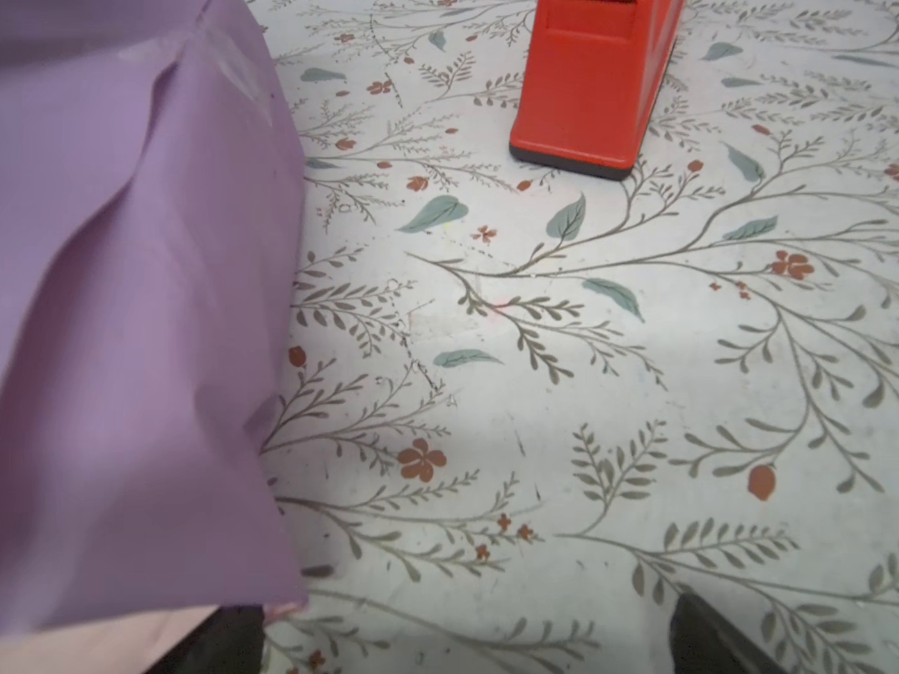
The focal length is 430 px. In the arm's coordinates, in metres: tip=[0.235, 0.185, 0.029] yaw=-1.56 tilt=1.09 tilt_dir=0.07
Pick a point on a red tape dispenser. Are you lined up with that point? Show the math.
Red tape dispenser: pixel (602, 43)
Where the gripper would land if lowered vertically: (472, 630)
Offset right in the image ≈ 0.059 m
Offset up in the image ≈ 0.184 m
Image right, in the arm's axes = (cos(yaw), sin(yaw)) = (cos(-1.56), sin(-1.56)) = (0.011, -1.000)
Image up, in the arm's axes = (-sin(yaw), cos(yaw)) = (1.000, 0.011)
Move = offset right × image right + offset up × image up = 0.059 × (0.011, -1.000) + 0.184 × (1.000, 0.011) = (0.185, -0.057) m
Target = tip + move = (0.235, 0.185) + (0.185, -0.057) = (0.420, 0.128) m
Distance to move = √(0.185² + (-0.057)²) = 0.194 m
Lined up (within 0.02 m)? 0.194 ≥ 0.02, so no
